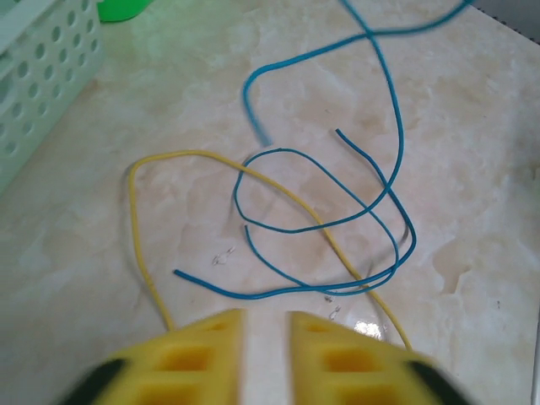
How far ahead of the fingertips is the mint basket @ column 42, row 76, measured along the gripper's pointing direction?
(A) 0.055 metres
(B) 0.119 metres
B

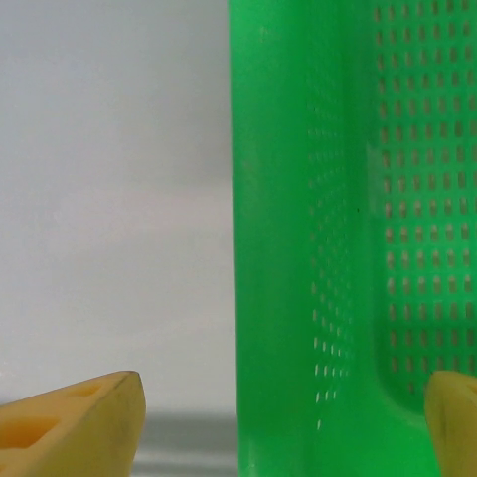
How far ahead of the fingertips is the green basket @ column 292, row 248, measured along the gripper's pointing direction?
0.013 metres

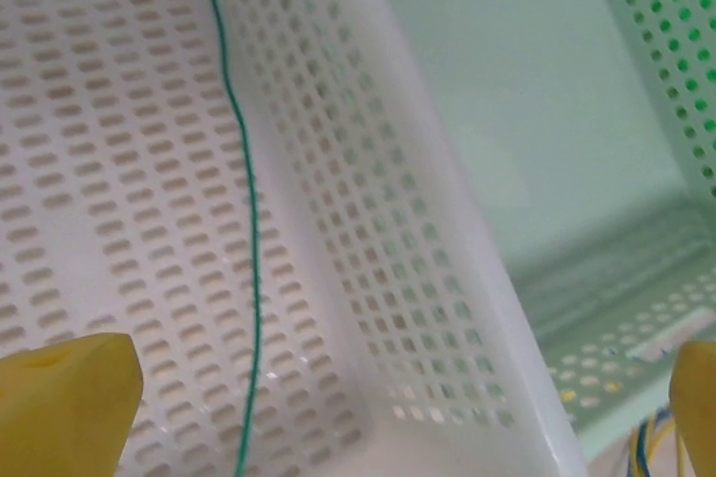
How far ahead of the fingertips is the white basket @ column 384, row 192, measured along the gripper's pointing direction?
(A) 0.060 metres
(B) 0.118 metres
B

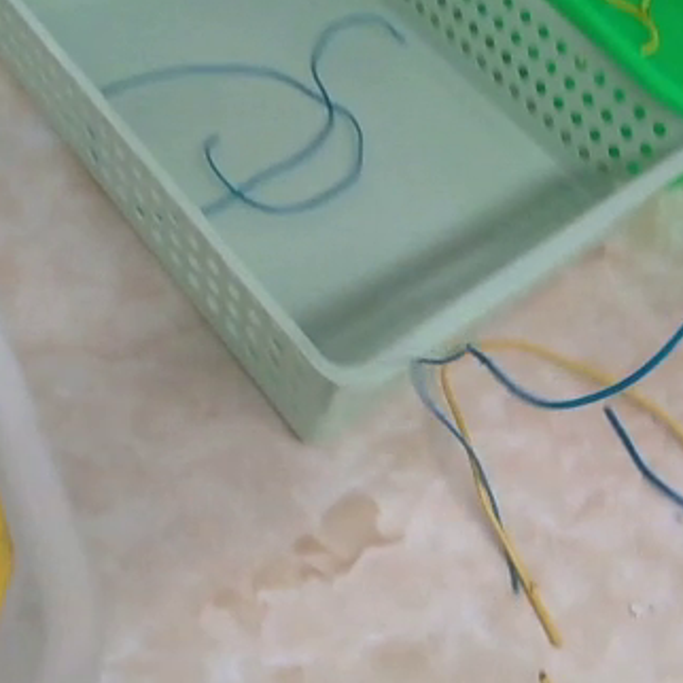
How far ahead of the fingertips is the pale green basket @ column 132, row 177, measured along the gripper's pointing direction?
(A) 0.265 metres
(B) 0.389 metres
A

